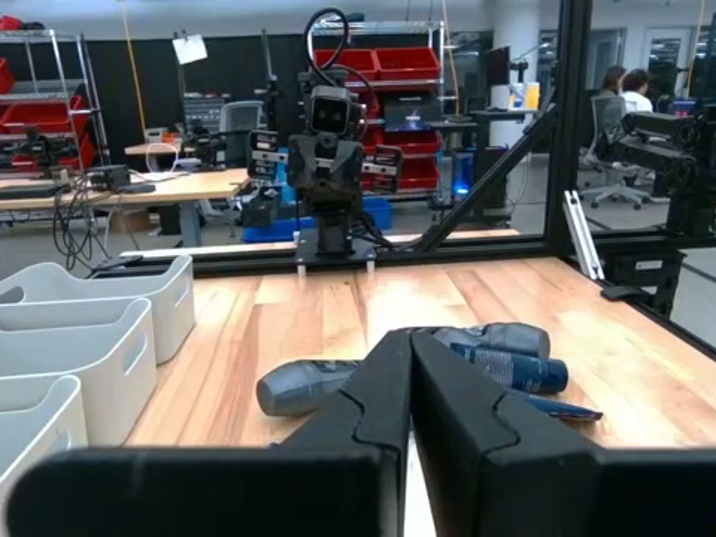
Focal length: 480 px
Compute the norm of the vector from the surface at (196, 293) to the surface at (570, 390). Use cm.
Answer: 51.0 cm.
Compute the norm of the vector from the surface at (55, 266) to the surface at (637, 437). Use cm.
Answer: 63.9 cm.
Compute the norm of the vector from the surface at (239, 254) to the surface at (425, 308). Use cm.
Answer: 36.0 cm.
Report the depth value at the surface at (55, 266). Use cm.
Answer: 59.0 cm.
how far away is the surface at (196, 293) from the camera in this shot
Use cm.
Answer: 70.0 cm.
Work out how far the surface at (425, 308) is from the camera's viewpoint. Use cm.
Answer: 61.2 cm.
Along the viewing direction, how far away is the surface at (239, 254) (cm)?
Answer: 81.8 cm.
